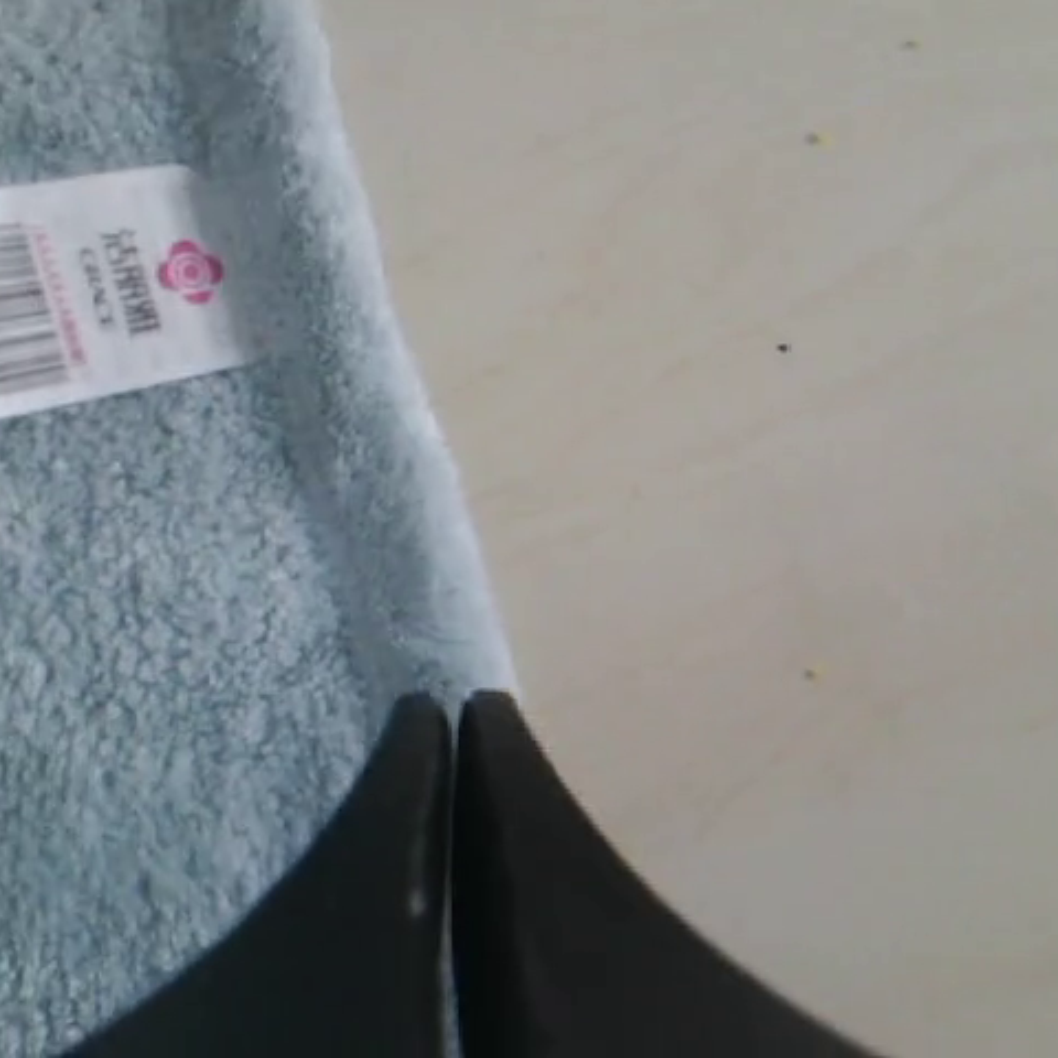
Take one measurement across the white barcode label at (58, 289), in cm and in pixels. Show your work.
Actual span ≈ 3.2 cm
Opposite edges: (35, 184), (83, 399)
Apparent span = √((83 − 35)² + (399 − 184)²) = 220 px
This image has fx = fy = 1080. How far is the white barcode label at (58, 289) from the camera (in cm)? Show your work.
Depth = focal length × actual span / apparent span = 1080 × 3.2 / 220 = 15.7 cm
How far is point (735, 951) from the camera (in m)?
0.164
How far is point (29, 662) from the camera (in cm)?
15.9
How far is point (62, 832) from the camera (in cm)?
15.9
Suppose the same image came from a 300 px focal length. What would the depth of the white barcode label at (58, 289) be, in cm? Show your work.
Depth = focal length × actual span / apparent span = 300 × 3.2 / 220 = 4.4 cm
